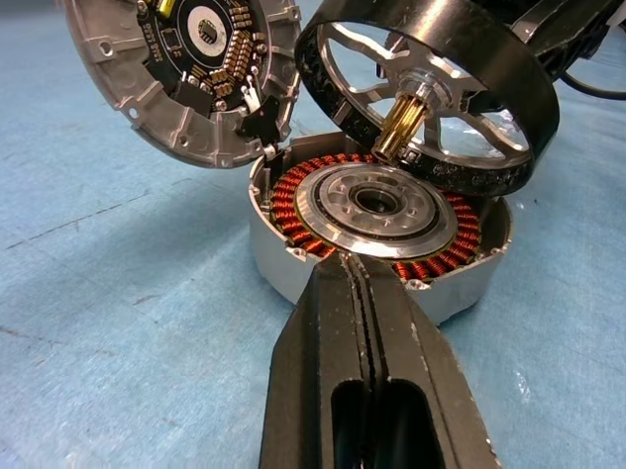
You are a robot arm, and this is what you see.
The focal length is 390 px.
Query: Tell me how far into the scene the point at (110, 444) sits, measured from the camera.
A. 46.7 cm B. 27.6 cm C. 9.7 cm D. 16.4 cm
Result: C
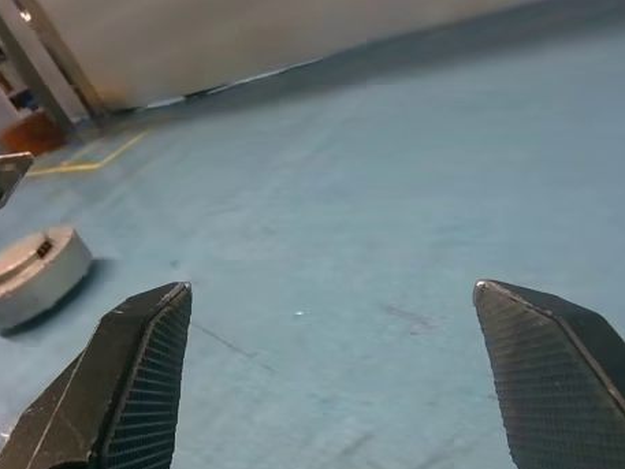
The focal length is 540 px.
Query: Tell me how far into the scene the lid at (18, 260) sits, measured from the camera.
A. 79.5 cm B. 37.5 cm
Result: B
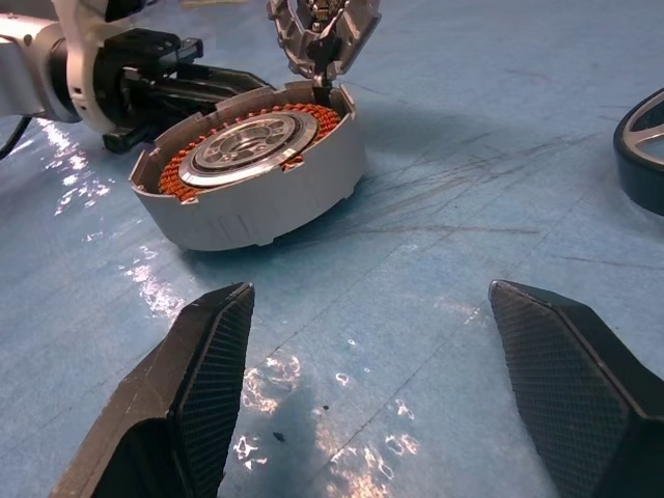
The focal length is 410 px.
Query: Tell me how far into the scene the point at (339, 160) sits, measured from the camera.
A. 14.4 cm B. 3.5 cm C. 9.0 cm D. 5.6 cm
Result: A
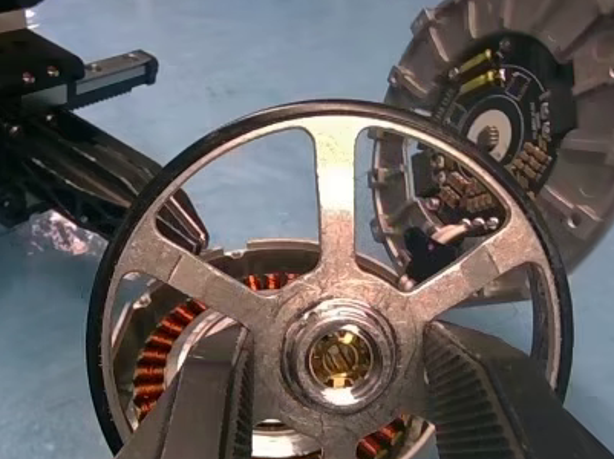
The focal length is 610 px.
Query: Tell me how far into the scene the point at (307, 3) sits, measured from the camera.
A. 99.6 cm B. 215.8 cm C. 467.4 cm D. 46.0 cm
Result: D
